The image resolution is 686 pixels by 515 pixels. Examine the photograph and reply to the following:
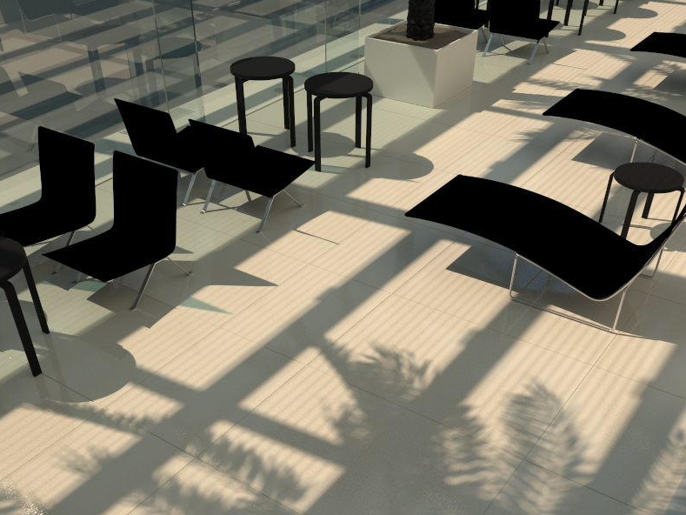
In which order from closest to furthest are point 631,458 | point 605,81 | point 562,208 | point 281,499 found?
point 281,499, point 631,458, point 562,208, point 605,81

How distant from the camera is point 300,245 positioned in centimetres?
677

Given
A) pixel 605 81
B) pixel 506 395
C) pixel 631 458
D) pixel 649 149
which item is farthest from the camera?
pixel 605 81

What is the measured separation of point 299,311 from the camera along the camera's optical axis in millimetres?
5867

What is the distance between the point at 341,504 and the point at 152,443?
128 centimetres

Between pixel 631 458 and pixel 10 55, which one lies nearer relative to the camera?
pixel 631 458

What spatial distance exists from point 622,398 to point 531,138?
14.6ft

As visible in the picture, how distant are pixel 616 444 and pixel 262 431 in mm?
2202

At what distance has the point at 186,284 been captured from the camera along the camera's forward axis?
6.21 metres

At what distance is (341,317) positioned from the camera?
5.79 metres

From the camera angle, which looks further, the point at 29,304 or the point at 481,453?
the point at 29,304

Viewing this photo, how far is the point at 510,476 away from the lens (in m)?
4.35

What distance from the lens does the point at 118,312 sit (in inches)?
230

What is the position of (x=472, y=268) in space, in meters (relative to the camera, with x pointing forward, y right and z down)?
(6.43, 1.07, 0.10)

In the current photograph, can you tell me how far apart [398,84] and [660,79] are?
346cm

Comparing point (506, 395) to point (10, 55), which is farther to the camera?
point (10, 55)

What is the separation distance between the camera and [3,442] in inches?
180

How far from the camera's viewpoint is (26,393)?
4994 mm

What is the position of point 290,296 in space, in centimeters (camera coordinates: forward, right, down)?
(606, -41, 30)

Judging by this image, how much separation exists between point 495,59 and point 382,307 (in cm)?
644

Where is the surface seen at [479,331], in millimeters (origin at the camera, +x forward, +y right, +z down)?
(5647, 1009, 539)

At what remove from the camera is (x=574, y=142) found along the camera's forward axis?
28.7ft

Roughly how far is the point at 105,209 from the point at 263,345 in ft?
9.05
